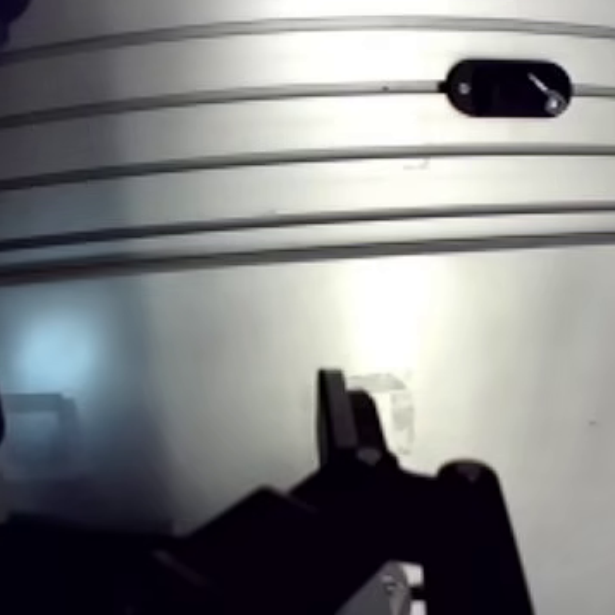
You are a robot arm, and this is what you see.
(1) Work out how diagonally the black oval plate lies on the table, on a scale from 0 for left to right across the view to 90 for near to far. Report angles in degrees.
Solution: ~2 deg
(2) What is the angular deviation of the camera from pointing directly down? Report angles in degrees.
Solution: ~23 deg
